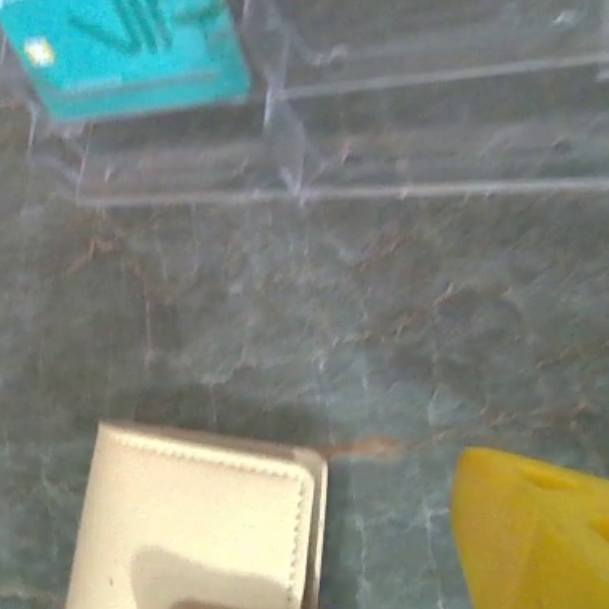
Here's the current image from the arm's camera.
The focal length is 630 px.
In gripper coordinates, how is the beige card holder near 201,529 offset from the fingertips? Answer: left 5 mm, down 72 mm, forward 50 mm
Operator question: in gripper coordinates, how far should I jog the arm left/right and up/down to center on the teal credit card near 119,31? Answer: left 32 mm, up 45 mm
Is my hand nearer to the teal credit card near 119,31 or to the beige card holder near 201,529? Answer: the beige card holder
